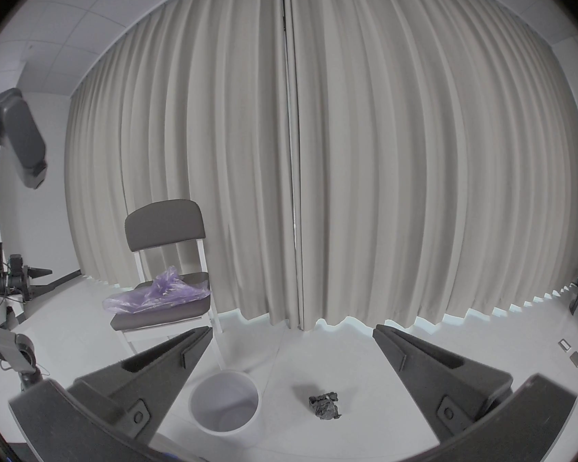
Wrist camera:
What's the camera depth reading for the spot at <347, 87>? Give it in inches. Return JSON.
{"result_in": 27.2}
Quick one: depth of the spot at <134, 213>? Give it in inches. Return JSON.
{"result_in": 26.7}
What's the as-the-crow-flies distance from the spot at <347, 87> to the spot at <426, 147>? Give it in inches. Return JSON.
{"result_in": 18.2}
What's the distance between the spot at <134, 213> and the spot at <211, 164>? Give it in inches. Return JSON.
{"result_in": 20.0}
